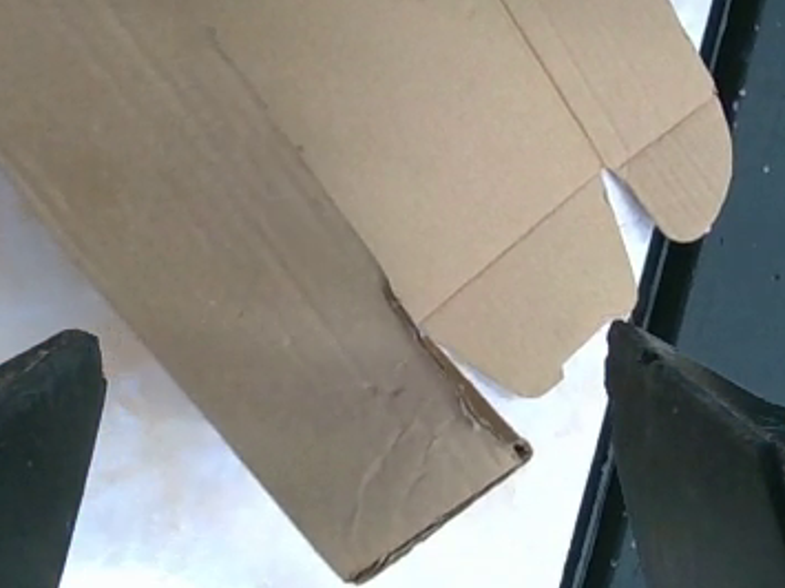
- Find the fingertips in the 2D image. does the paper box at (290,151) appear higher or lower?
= higher
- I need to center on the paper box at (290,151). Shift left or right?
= left
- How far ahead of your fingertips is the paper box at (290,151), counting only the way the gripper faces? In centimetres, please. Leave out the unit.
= 4.4
